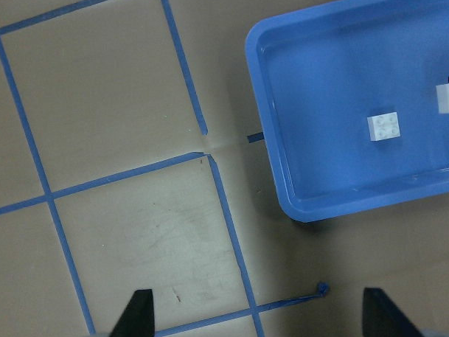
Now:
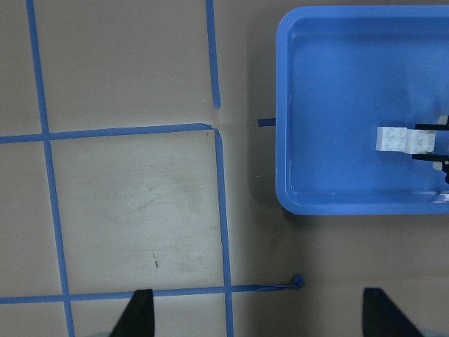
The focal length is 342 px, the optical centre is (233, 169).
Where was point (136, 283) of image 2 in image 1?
[162, 321]
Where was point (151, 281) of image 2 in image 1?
[176, 316]
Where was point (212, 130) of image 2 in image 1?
[205, 157]
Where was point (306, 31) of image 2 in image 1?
[274, 41]
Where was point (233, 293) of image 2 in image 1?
[260, 313]
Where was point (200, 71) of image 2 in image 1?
[181, 103]
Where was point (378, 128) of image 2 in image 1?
[368, 119]
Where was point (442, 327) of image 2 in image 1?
out of view
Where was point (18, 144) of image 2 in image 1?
[25, 209]
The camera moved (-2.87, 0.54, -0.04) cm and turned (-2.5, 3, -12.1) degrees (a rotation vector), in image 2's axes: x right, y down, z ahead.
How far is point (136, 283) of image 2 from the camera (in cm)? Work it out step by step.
In image 1: (162, 321)
Lens distortion: small
Corrected for the turn = (162, 321) rotated by (2.5, -3, 12.1) degrees = (116, 286)
Parallax in x = 116 − 136 = -20 px
Pixels from centre = 116 − 233 = -117 px
Depth = (focal length × move right − pixels from centre × move ahead) / parallax = (342 × (-2.87) − (-117) × (-0.04)) / (-20) = (-981.54 − 4.68) / (-20) = -986.22 / (-20) = 49.3 cm
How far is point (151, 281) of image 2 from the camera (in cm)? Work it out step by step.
In image 1: (176, 316)
Lens distortion: small
Corrected for the turn = (176, 316) rotated by (2.5, -3, 12.1) degrees = (131, 284)
Parallax in x = 131 − 151 = -20 px
Pixels from centre = 131 − 233 = -102 px
Depth = (focal length × move right − pixels from centre × move ahead) / parallax = (342 × (-2.87) − (-102) × (-0.04)) / (-20) = (-981.54 − 4.08) / (-20) = -985.62 / (-20) = 49.3 cm
